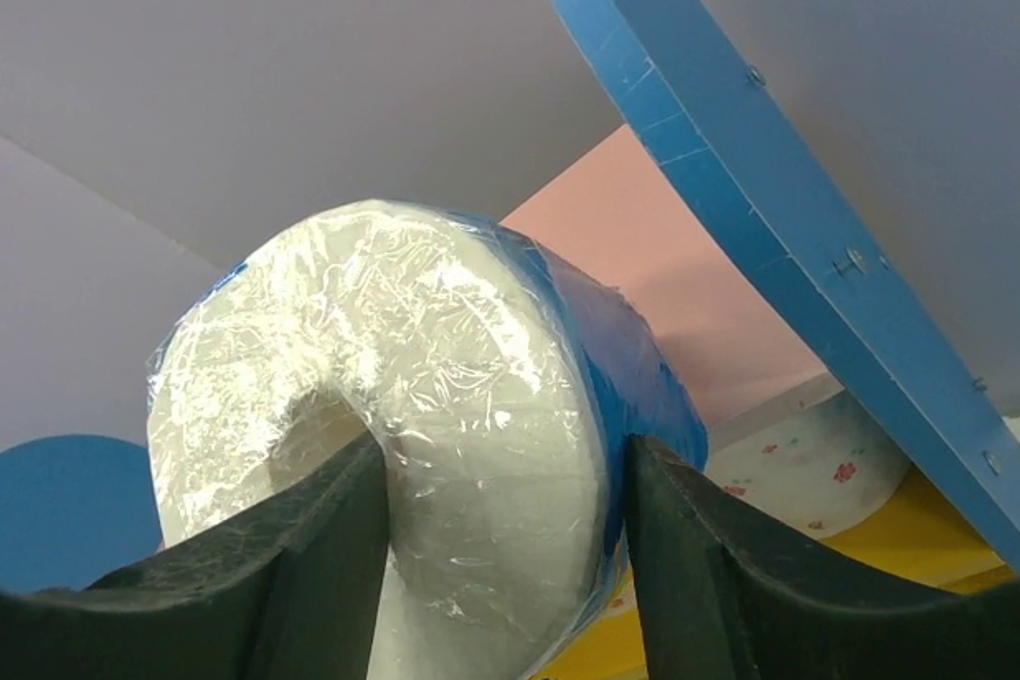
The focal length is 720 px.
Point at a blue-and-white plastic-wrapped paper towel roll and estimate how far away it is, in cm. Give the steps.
Location: (403, 324)
Endpoints: (243, 262), (588, 622)
Span in pixels = sqrt((588 - 243)**2 + (622 - 262)**2) = 499 px
True span ~ 10.0 cm
Distance from the camera = focal length * true span / span in pixels = 720 * 10.0 / 499 = 14.4 cm
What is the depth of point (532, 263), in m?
0.14
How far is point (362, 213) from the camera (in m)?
0.14
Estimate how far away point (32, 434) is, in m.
0.57
